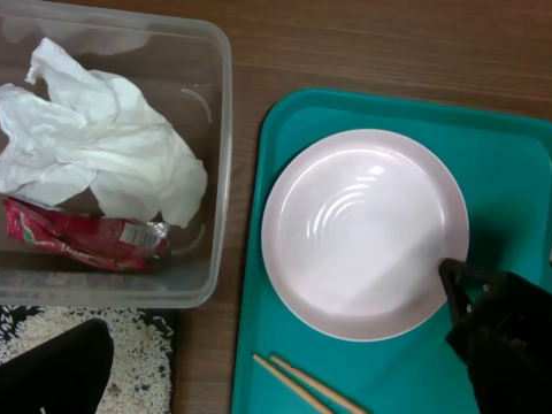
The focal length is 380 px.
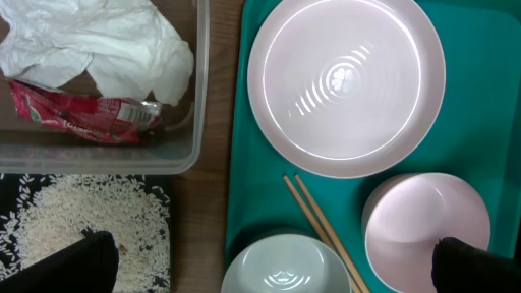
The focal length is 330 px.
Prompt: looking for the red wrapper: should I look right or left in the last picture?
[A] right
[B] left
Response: B

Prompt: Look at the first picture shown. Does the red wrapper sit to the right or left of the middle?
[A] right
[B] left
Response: B

